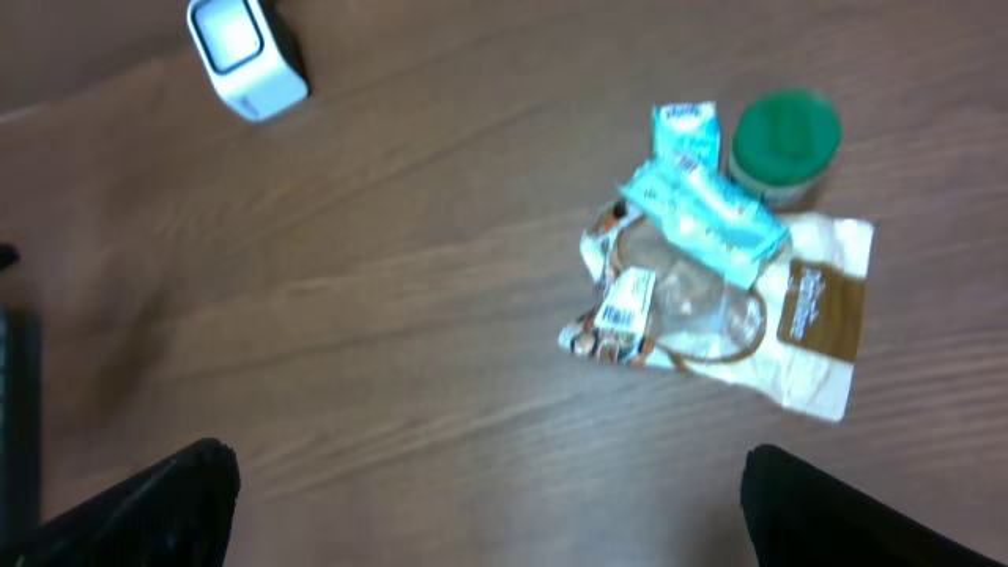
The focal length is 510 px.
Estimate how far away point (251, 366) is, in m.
0.555
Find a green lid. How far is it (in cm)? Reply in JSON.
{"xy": [785, 142], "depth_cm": 34.9}
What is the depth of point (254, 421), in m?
0.540
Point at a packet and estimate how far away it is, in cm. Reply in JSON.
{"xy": [767, 337], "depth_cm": 37.8}
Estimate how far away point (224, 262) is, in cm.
59.5
